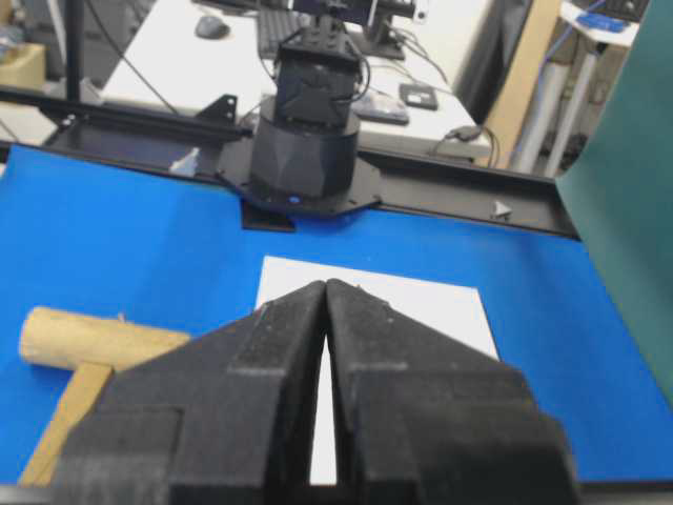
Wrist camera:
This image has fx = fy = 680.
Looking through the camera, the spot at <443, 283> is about 64.0cm away.
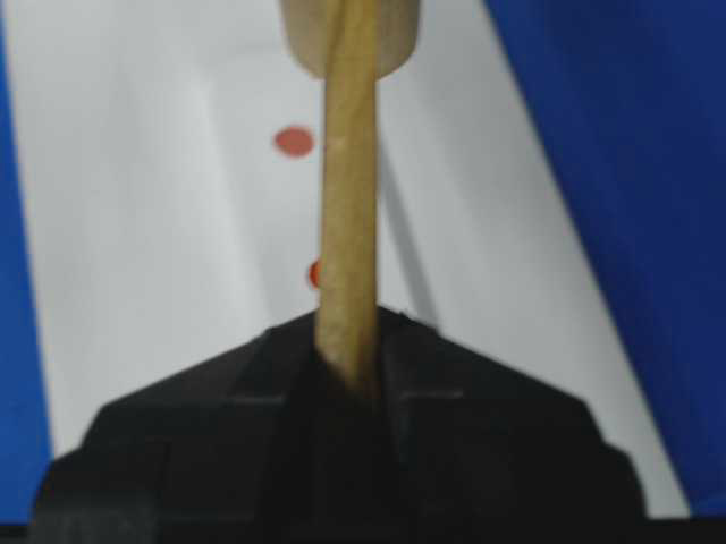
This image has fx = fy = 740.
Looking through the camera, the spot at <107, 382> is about 28.5cm away.
